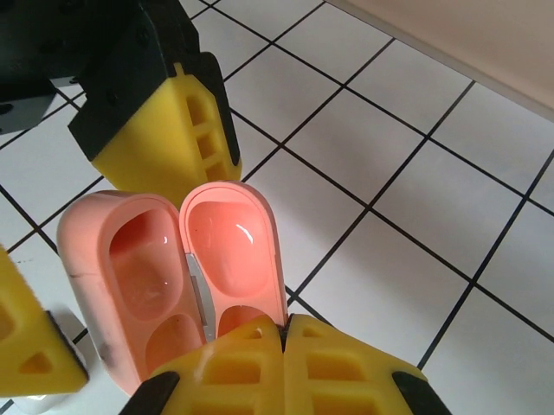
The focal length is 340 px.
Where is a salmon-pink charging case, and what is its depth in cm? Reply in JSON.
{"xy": [125, 244], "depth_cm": 7.6}
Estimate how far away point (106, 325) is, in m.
0.07
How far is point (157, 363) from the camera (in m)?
0.08
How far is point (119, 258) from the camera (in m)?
0.07
